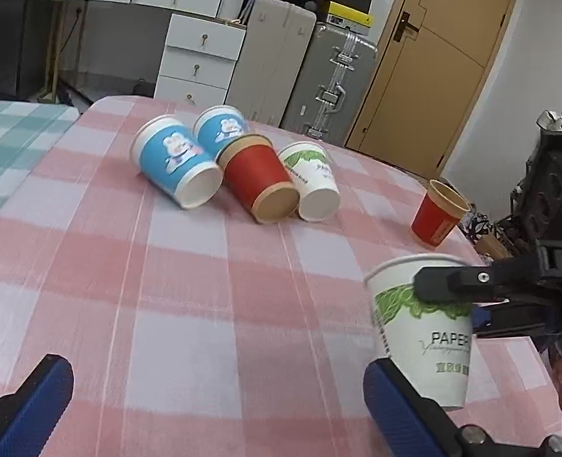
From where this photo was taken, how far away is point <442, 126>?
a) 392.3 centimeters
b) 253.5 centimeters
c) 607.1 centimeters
b)
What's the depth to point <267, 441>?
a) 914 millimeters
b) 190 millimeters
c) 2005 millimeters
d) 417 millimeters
b)
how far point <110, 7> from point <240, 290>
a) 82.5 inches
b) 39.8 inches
a)
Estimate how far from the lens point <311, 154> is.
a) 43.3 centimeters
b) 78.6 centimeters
a)
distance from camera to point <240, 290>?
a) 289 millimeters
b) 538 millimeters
a)
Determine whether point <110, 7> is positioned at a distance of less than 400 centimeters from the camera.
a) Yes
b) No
a)
